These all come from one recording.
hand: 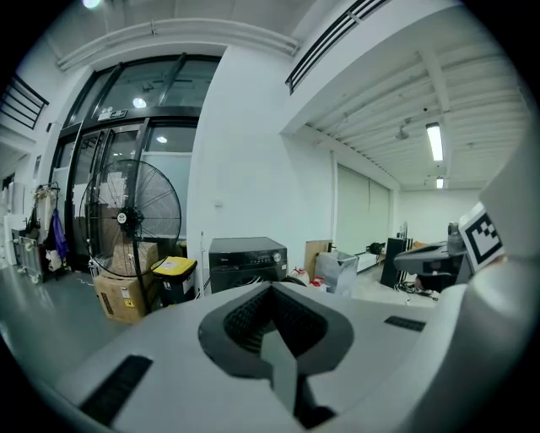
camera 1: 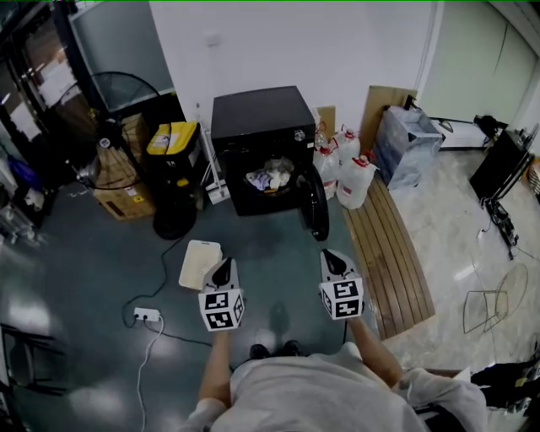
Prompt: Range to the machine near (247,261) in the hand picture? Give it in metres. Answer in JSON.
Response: {"estimate_m": 0.87}

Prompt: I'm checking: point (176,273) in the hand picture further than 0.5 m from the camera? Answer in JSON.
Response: {"estimate": true}

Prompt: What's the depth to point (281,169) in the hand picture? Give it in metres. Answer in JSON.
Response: {"estimate_m": 1.80}

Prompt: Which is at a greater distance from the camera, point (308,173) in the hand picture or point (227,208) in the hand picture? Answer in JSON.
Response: {"estimate": "point (308,173) in the hand picture"}

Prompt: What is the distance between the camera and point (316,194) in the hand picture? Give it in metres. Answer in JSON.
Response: {"estimate_m": 2.06}

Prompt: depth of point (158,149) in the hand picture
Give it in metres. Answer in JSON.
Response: {"estimate_m": 1.48}

